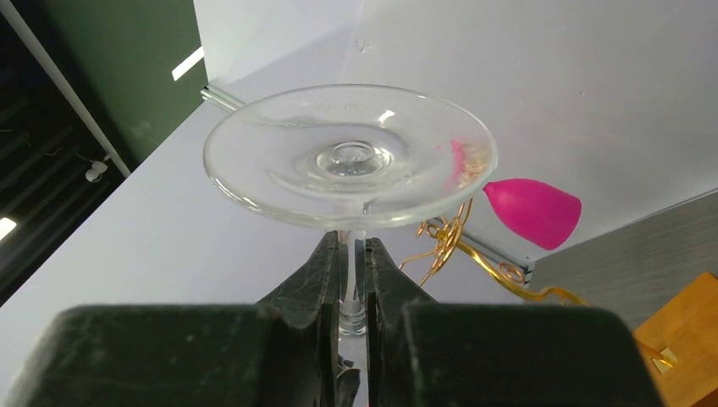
- Compare pixel column 508, row 85 with pixel column 576, row 253: which one is closer to the camera?
- Pixel column 508, row 85.
- Compare pixel column 531, row 209 with pixel column 664, row 174: which one is closer to the camera?
- Pixel column 531, row 209.
- Compare pixel column 672, row 114 with pixel column 521, row 142: which one is closer to the camera?
- Pixel column 672, row 114.
- Estimate the distance that separates pixel column 531, row 209 and pixel column 152, row 47. Use cm.
- 143.5 cm.
- Can you tell how far pixel column 152, row 47 is from the camera (cm)?
- 133.4 cm.
- What's the straight distance from pixel column 672, row 114 over to pixel column 576, row 253 (cm)?
- 34.8 cm.
